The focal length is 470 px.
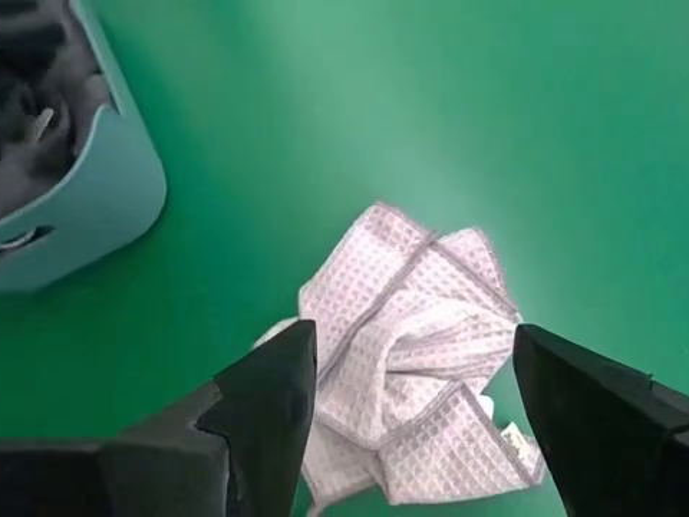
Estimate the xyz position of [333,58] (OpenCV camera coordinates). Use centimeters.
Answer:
(-0.8, -16.3, 38.2)

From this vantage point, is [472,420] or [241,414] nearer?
[241,414]

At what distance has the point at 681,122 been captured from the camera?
33.6 cm

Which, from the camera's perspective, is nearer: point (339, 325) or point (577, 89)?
point (339, 325)

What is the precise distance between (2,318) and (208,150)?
199 millimetres

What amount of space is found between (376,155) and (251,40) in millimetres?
149

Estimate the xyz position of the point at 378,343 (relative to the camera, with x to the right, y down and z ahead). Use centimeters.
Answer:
(2.0, 4.9, 26.6)

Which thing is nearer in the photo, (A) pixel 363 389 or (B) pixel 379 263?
(A) pixel 363 389

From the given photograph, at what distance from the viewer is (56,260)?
32.6cm

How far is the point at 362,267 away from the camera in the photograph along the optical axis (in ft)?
1.012

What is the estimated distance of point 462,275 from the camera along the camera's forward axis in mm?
303

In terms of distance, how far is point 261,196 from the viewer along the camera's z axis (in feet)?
1.188

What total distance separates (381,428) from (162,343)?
0.176m

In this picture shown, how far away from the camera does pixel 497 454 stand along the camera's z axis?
286mm

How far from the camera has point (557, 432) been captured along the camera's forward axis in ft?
0.278

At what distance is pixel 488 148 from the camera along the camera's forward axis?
349 millimetres

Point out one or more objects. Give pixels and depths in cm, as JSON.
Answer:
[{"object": "green desk", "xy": [599, 173], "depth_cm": 33.5}, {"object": "crumpled light grey towel", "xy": [412, 352], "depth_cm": 28.7}]

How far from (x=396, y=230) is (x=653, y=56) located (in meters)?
0.252
